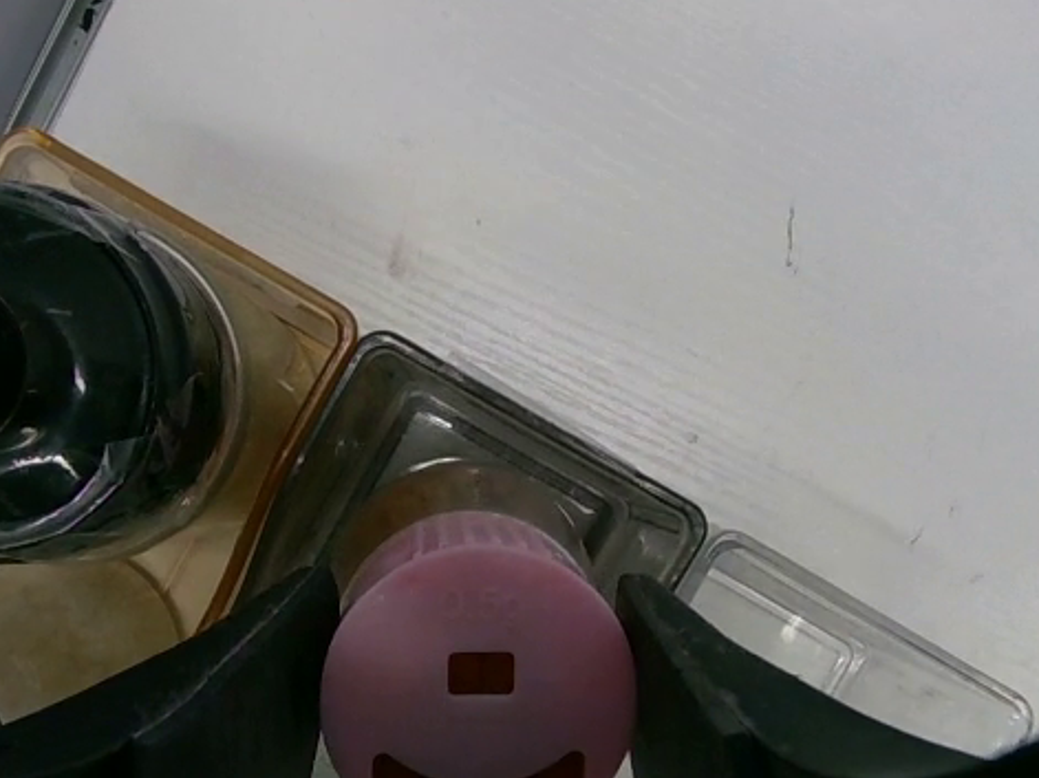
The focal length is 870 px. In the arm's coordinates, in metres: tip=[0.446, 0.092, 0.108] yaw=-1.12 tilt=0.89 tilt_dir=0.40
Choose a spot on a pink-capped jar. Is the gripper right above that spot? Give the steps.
Pink-capped jar: at (477, 675)
Going straight down, the gripper lands at: (475, 590)
Offset right in the image ≈ -0.001 m
Offset up in the image ≈ -0.006 m
Image right, in the arm's axes = (cos(yaw), sin(yaw)) = (cos(-1.12), sin(-1.12)) = (0.436, -0.900)
Image up, in the arm's axes = (-sin(yaw), cos(yaw)) = (0.900, 0.436)
Move = offset right · image right + offset up · image up = -0.001 · (0.436, -0.900) + (-0.006) · (0.900, 0.436) = (-0.006, -0.002) m
New position = tip + move = (0.446, 0.092) + (-0.006, -0.002) = (0.440, 0.090) m
Distance to move = √((-0.006)² + (-0.002)²) = 0.006 m
Lined up (within 0.02 m)? 0.006 < 0.02, so yes
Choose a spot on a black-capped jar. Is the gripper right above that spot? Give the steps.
Black-capped jar: at (20, 369)
Going straight down, the gripper lands at: (475, 590)
Offset right in the image ≈ -0.059 m
Offset up in the image ≈ 0.033 m
Image right, in the arm's axes = (cos(yaw), sin(yaw)) = (cos(-1.12), sin(-1.12)) = (0.436, -0.900)
Image up, in the arm's axes = (-sin(yaw), cos(yaw)) = (0.900, 0.436)
Move = offset right · image right + offset up · image up = -0.059 · (0.436, -0.900) + 0.033 · (0.900, 0.436) = (0.004, 0.067) m
New position = tip + move = (0.446, 0.092) + (0.004, 0.067) = (0.450, 0.159) m
Distance to move = √(0.004² + 0.067²) = 0.067 m
Lined up (within 0.02 m)? 0.067 ≥ 0.02, so no
